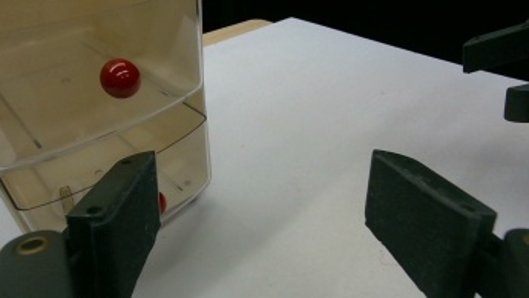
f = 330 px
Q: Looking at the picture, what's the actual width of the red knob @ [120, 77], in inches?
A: 0.6 in
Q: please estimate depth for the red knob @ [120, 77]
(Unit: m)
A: 0.142 m
